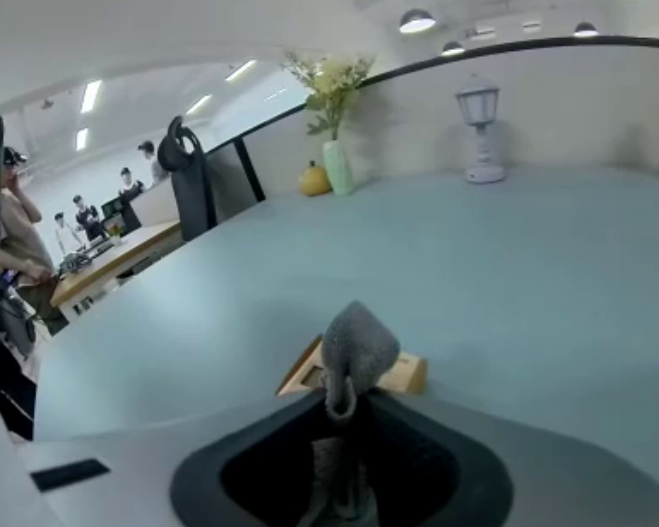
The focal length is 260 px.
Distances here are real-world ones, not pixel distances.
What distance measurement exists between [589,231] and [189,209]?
113.6 centimetres

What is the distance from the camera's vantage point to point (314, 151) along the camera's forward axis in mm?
705

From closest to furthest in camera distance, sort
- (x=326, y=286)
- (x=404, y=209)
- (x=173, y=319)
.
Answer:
(x=326, y=286) < (x=173, y=319) < (x=404, y=209)

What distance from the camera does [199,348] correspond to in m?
0.24

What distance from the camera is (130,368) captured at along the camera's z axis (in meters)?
0.24

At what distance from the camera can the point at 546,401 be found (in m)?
0.10

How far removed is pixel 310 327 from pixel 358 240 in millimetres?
163

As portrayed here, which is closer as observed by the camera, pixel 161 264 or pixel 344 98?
pixel 344 98

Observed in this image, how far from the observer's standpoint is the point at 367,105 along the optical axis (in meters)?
0.56

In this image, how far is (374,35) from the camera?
3.94 m

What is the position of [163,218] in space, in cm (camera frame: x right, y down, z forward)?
(-110.0, -29.4, 156.3)

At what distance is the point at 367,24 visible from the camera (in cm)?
372.7

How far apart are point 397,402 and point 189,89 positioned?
5.59 m

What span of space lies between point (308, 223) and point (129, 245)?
4.179 ft

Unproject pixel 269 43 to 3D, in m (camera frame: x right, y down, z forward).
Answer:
(-0.782, -2.668, 2.571)

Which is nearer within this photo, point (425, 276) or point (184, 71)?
point (425, 276)

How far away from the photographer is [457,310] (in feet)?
0.59

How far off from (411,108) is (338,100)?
0.17m

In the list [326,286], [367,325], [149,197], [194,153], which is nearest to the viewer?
[367,325]

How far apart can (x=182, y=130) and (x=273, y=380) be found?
40.08 inches

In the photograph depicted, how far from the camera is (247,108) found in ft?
16.17

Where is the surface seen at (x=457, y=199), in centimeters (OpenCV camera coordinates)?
(19.9, -10.1, 36.8)

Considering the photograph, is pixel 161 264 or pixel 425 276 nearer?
pixel 425 276
